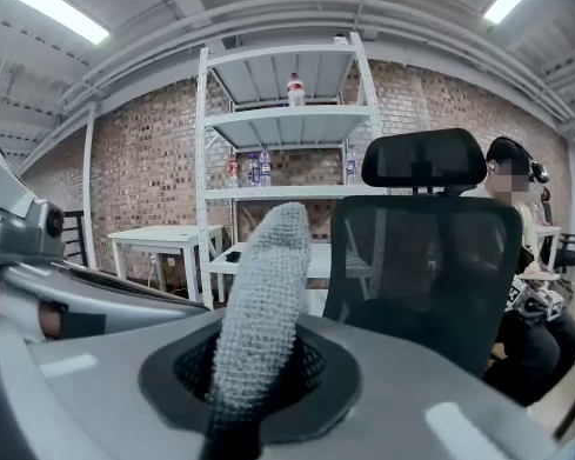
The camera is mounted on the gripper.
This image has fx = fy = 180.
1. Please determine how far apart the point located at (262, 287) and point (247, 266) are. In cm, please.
Approximately 1.6 cm.
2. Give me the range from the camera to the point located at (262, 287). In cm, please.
Depth: 7.8 cm.
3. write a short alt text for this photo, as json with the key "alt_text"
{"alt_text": "a fisheye view of a workshop with a grey knit-covered gripper part, a black mesh office chair, white metal shelves and a brick wall"}
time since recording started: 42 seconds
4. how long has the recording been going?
42 seconds
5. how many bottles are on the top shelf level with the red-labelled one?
just one
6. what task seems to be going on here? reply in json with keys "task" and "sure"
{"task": "unclear, the gripper isn't visibly holding anything and just faces an office chair and some shelves", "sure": false}
